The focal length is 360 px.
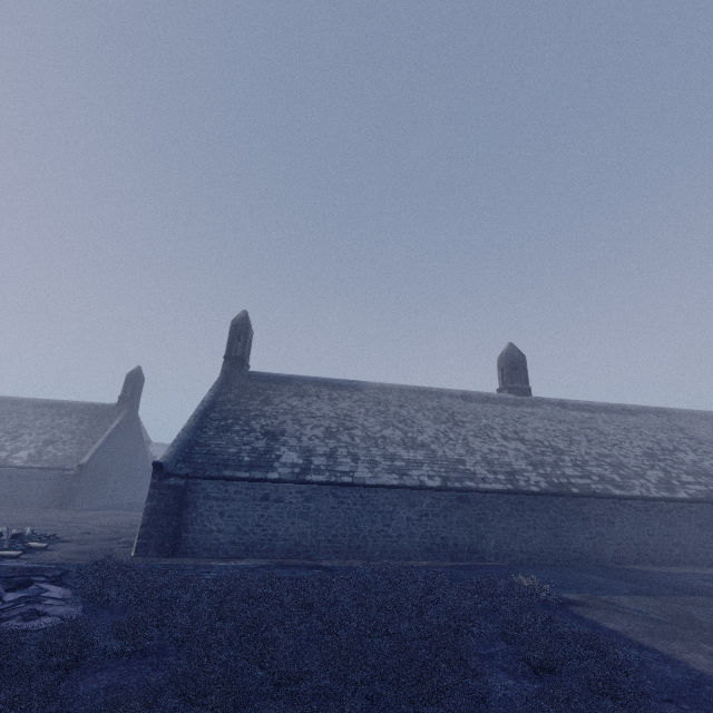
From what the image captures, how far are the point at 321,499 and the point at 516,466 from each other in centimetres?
962

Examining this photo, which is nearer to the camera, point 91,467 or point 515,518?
point 515,518

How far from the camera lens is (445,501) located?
15305 mm

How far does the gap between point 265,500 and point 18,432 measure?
2940cm

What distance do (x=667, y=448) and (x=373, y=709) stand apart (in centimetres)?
2446

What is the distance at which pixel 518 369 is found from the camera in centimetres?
2570

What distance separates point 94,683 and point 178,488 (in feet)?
29.8

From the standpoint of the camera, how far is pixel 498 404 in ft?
76.8

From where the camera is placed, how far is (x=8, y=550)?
12477mm

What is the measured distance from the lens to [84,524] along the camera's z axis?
19828 millimetres

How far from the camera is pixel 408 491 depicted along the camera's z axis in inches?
599

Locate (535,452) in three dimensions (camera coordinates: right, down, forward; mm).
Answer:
(9334, 5030, 18609)

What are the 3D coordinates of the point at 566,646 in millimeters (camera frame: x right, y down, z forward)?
(3730, 5155, 6332)

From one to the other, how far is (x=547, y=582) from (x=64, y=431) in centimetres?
3696

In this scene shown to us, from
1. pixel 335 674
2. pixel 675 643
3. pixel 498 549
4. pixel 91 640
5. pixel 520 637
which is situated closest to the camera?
pixel 335 674

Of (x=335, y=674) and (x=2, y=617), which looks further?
(x=2, y=617)

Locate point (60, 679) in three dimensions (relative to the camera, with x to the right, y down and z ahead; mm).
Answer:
(-4038, 4403, 4867)

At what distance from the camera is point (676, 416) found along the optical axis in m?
25.4

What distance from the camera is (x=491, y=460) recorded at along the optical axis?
57.3 feet

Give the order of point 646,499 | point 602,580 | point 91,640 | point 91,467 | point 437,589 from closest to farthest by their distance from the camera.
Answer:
point 91,640 < point 437,589 < point 602,580 < point 646,499 < point 91,467

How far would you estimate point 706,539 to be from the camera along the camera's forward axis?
16547 mm

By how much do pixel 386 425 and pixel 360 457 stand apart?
3152 millimetres

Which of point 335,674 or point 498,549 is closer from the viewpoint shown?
point 335,674
